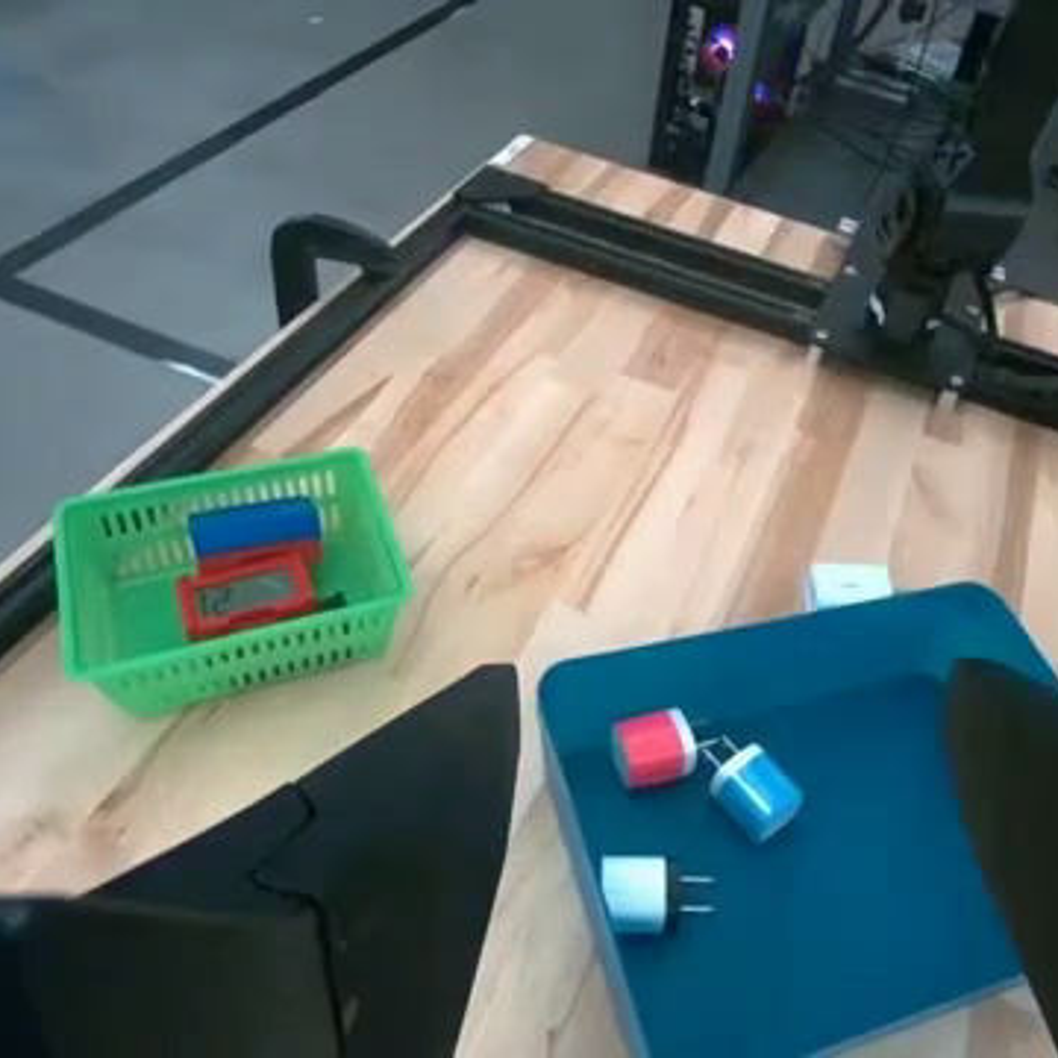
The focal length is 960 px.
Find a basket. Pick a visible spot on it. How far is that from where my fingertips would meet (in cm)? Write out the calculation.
Where the fingertips would meet: at (747, 704), depth ≈ 11.0 cm
Basket: at (119, 530), depth ≈ 49.0 cm
Ahead = object depth - fingertip depth = 49.0 - 11.0 = 38.0 cm
Right of the fingertips ≈ -28.9 cm
Down from the fingertips ≈ -2.3 cm
Straight-line distance = √(ahead² + right² + down²) = √(38.0² + (-28.9)² + (-2.3)²) = 47.8 cm
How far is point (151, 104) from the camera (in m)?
2.70
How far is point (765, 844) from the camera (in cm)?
46.3
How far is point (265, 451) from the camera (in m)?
0.59
